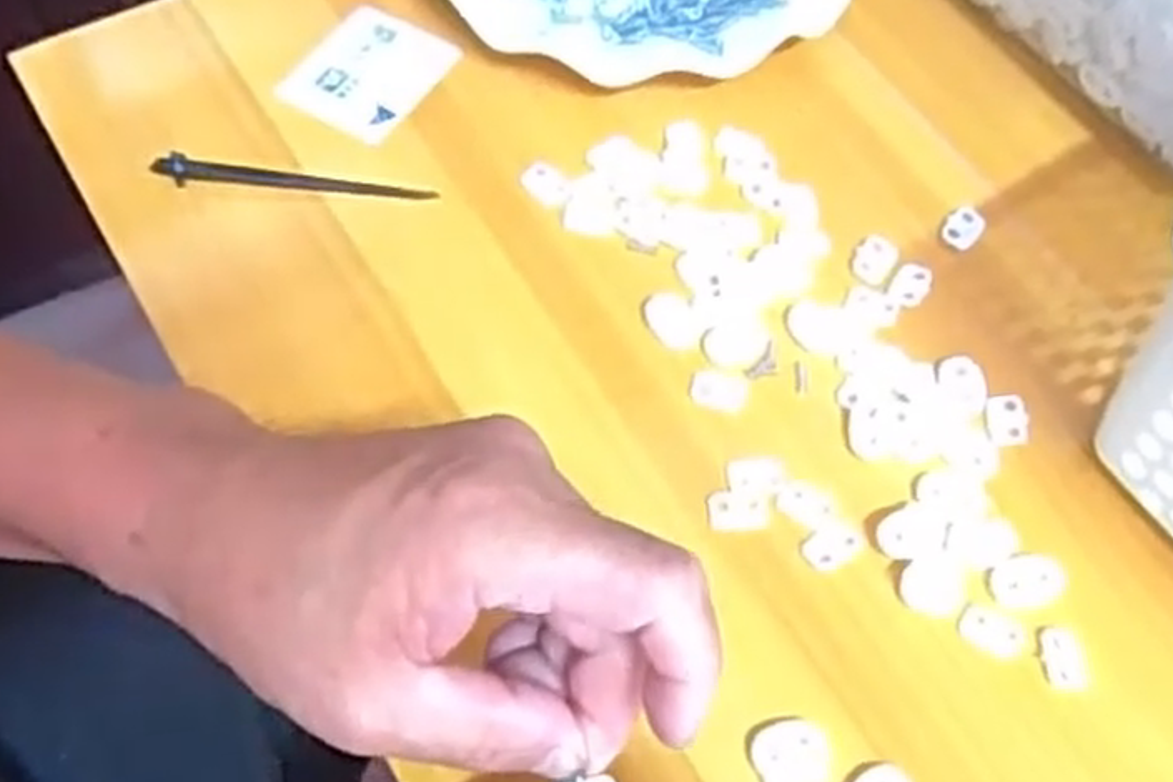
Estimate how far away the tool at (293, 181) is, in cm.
45.8
